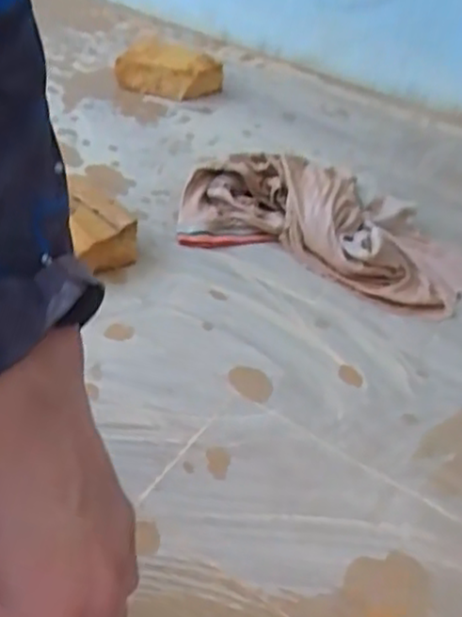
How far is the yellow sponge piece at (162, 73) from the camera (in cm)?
105.5
